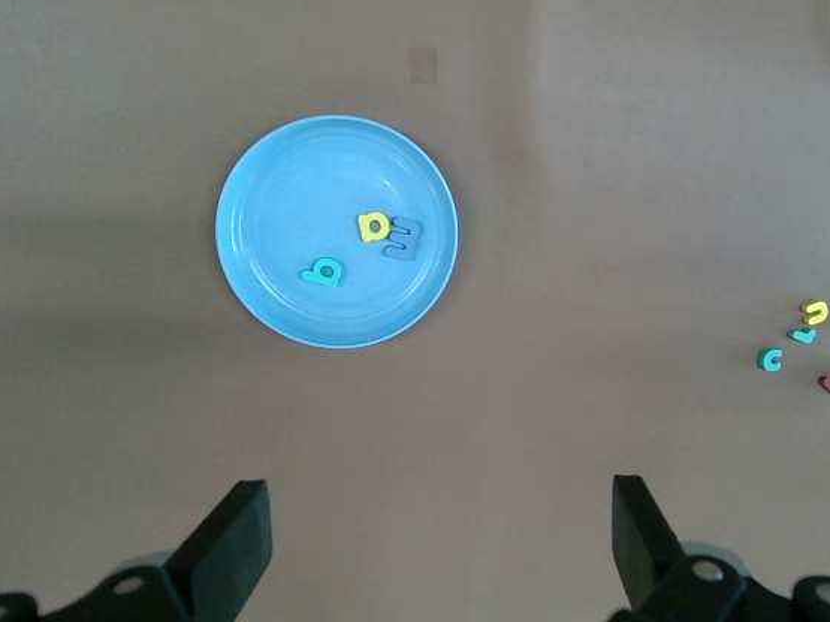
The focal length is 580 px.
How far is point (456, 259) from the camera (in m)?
0.53
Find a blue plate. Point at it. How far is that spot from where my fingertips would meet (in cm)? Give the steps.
Where the fingertips would meet: pixel (444, 488), depth: about 16.4 cm
Blue plate: pixel (331, 289), depth: about 51.4 cm
Ahead = object depth - fingertip depth = 51.4 - 16.4 = 35.0 cm
Right of the fingertips: about -12.2 cm
Down from the fingertips: about -4.5 cm
Distance = sqrt(ahead^2 + right^2 + down^2) = sqrt(35.0^2 + (-12.2)^2 + (-4.5)^2) = 37.3 cm
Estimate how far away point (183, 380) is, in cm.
51.3
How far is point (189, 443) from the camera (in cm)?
52.6
